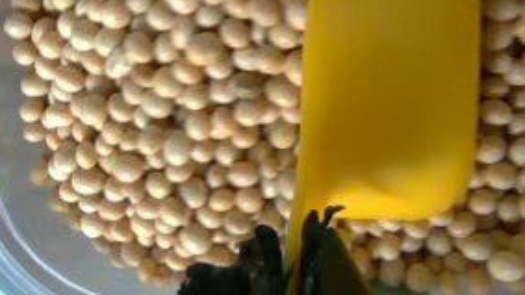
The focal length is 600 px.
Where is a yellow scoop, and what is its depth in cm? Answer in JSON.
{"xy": [392, 41], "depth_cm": 11.4}
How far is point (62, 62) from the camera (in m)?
0.142
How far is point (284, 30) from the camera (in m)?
0.126
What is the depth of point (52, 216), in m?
0.153
